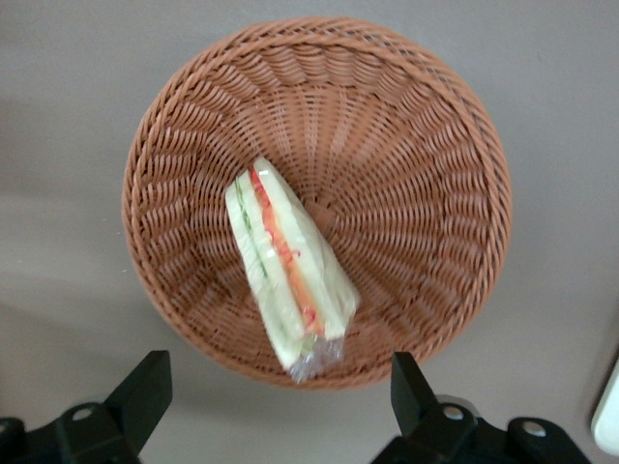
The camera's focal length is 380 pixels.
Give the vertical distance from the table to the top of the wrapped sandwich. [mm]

130mm

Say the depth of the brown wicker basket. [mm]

304mm

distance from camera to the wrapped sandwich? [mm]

240mm

